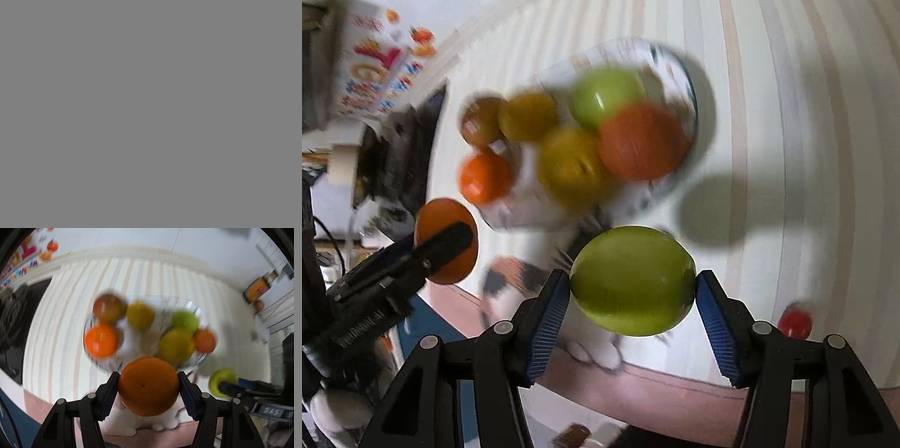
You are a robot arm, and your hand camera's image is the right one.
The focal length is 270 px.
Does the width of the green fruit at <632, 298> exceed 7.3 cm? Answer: no
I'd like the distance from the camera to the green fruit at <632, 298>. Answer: 4 in
